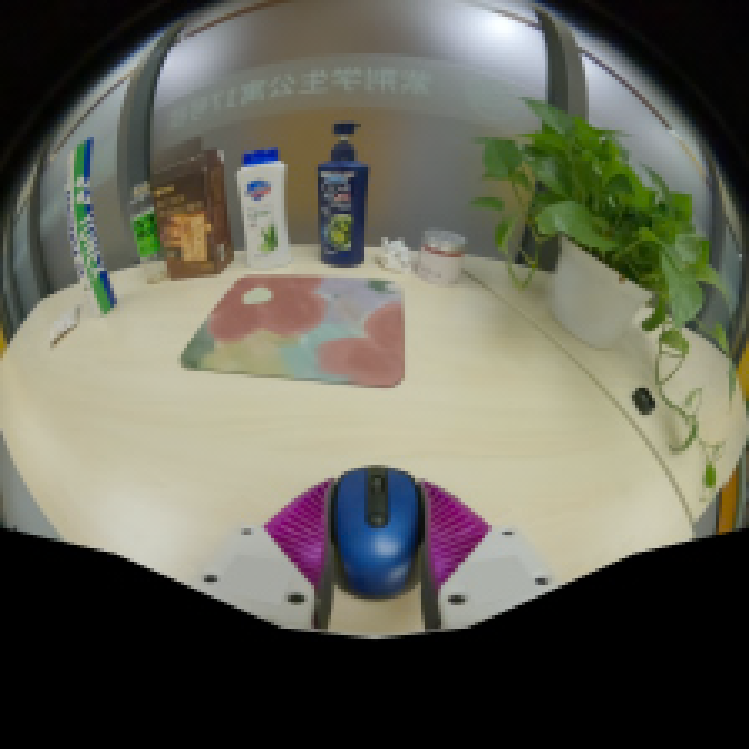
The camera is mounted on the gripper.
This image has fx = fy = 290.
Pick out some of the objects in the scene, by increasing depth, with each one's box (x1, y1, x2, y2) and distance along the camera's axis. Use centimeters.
small white object: [197, 528, 314, 629]; 6.9 cm
small white object: [438, 528, 555, 629]; 6.9 cm
brown box: [150, 150, 234, 278]; 32.0 cm
floral mouse pad: [181, 274, 405, 388]; 32.9 cm
white bottle: [237, 150, 291, 268]; 33.7 cm
dark blue pump bottle: [318, 124, 368, 268]; 34.5 cm
small white object: [418, 231, 465, 284]; 39.6 cm
small white object: [378, 237, 411, 274]; 43.8 cm

